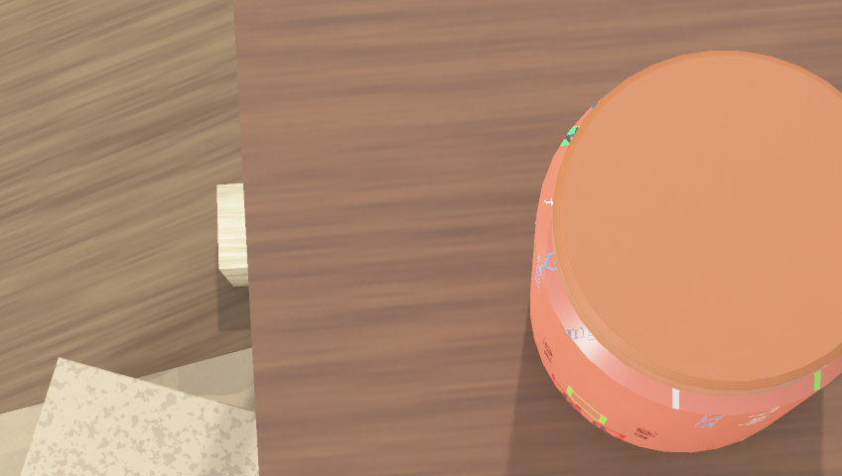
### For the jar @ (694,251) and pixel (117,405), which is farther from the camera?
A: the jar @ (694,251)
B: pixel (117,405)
B

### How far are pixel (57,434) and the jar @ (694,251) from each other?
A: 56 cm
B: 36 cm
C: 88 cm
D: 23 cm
A

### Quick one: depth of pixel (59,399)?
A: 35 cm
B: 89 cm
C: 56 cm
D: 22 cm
B

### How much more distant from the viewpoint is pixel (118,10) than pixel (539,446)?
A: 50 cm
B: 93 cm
A

